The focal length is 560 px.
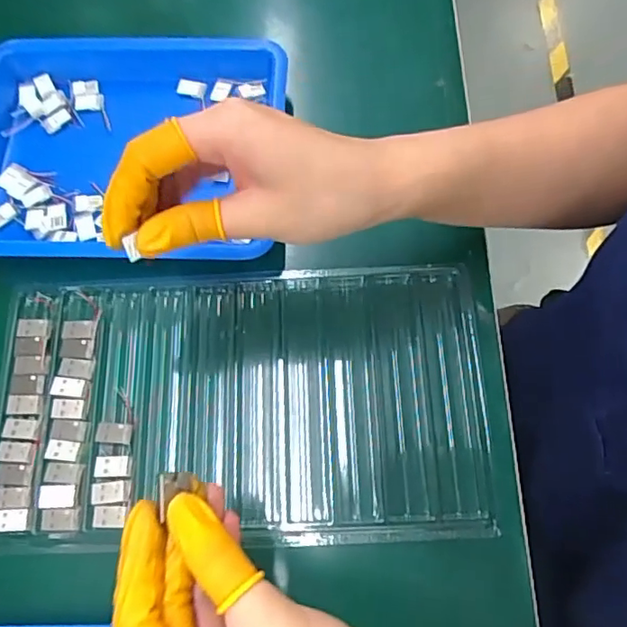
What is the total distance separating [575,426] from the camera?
0.258 m

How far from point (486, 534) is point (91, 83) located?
408 millimetres

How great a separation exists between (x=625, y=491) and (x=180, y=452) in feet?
0.752

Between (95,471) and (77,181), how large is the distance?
200mm

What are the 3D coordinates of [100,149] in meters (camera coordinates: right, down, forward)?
(-0.152, -0.116, 0.404)

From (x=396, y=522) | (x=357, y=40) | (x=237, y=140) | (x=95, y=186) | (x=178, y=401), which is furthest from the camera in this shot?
(x=357, y=40)

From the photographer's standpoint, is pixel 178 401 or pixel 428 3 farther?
pixel 428 3

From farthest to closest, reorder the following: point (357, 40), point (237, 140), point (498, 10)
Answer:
1. point (498, 10)
2. point (357, 40)
3. point (237, 140)

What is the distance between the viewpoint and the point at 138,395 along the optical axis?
0.338 metres

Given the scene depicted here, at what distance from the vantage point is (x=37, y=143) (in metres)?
0.408

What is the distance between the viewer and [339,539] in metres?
0.310

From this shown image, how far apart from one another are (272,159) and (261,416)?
0.552 feet

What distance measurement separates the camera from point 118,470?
1.051 ft

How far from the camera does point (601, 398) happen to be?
0.789 feet

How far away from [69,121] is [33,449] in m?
0.237

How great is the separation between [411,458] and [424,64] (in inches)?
11.40

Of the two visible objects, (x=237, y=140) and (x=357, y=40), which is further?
(x=357, y=40)

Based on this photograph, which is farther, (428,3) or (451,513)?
(428,3)

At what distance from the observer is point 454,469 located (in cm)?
32.5

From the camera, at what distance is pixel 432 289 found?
14.16 inches

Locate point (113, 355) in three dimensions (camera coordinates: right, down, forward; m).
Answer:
(-0.124, 0.026, 0.347)

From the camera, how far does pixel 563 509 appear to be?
0.272m

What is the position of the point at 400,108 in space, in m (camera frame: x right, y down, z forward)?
(0.065, -0.154, 0.427)
